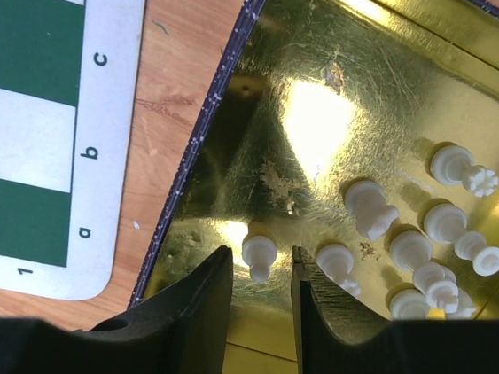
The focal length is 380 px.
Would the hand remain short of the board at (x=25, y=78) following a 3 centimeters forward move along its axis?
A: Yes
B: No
A
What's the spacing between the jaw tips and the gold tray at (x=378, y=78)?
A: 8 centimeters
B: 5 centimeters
A
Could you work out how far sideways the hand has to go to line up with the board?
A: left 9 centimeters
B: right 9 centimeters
A
